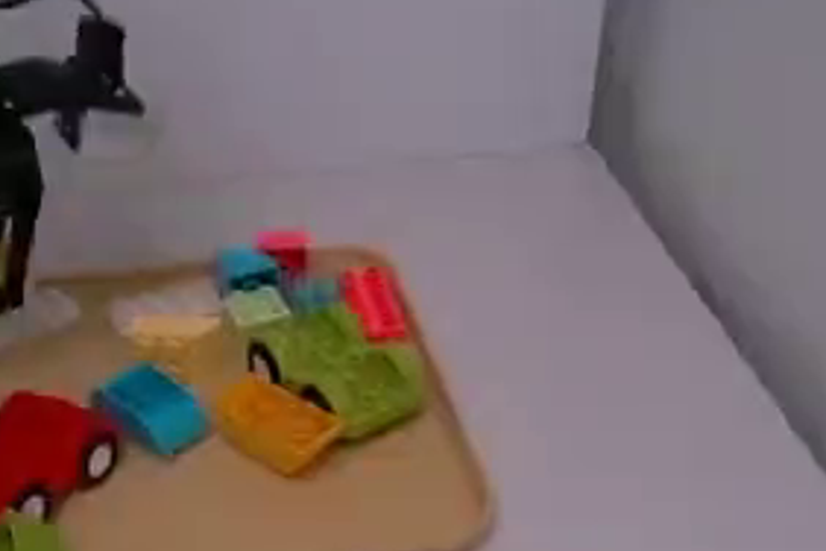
the blue block at (147, 402) breadth: 0.038m
real distance the tan tray at (200, 520) to the black wheel at (103, 452): 0.062m
sensor-to-black wheel at (103, 452) distance: 0.571m
depth of the tan tray: 0.550m
